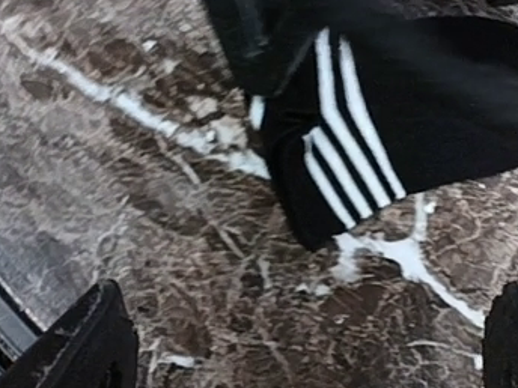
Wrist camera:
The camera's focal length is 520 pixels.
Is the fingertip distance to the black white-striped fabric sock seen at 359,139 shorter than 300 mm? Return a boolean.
true
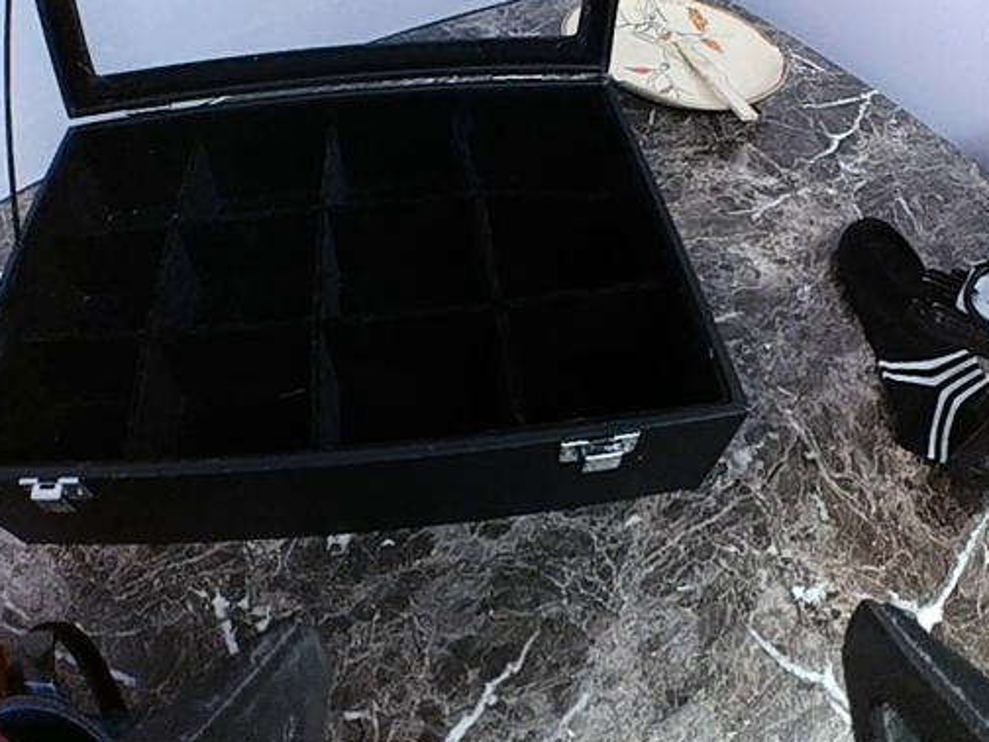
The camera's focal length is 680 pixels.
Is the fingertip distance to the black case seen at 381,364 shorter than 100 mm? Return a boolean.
false
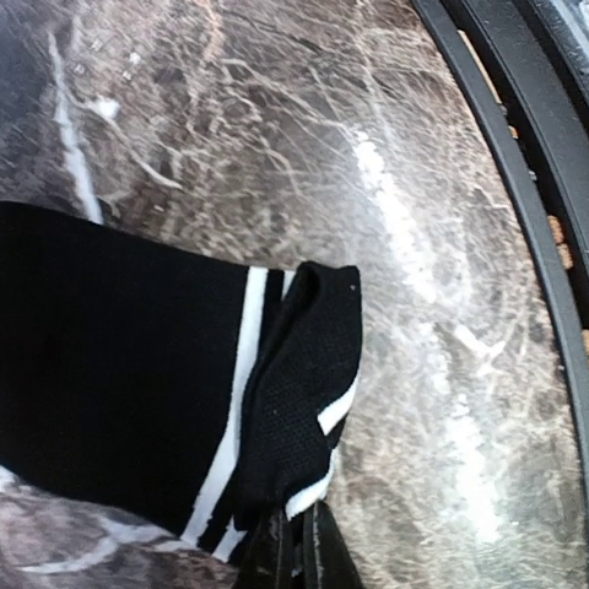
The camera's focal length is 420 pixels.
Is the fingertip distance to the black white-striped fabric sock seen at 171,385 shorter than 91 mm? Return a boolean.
true
